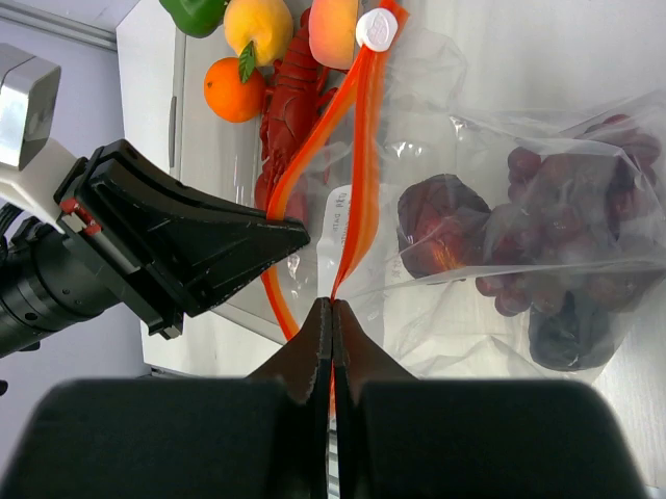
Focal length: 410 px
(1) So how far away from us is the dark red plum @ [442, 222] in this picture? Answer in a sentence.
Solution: It's about 306 mm away.
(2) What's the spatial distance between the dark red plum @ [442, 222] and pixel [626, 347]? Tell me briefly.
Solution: Around 160 mm.
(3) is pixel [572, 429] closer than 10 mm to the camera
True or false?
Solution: False.
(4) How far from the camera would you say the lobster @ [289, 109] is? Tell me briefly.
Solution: Close to 442 mm.
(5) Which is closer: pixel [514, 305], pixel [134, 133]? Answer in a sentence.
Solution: Pixel [514, 305] is nearer the lens.
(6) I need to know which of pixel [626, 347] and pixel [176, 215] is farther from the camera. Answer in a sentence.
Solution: That would be pixel [626, 347].
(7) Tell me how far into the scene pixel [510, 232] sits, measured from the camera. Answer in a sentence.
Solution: Its depth is about 298 mm.
